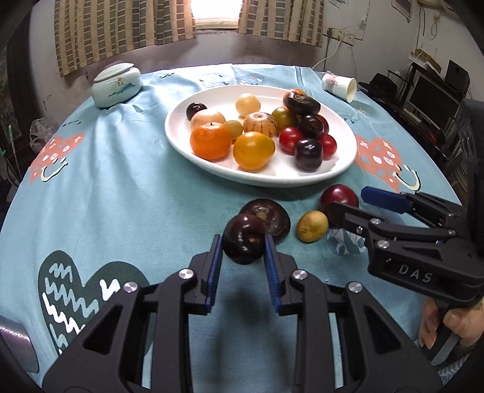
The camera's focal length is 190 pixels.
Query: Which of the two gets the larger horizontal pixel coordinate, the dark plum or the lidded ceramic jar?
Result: The dark plum
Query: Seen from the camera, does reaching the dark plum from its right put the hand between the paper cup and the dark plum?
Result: Yes
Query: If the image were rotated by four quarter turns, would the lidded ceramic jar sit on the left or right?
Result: Left
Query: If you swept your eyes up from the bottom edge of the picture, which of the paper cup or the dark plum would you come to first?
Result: The dark plum
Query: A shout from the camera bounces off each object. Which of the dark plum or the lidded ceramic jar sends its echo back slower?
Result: The lidded ceramic jar
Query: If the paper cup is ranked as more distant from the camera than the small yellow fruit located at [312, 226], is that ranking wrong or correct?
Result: Correct
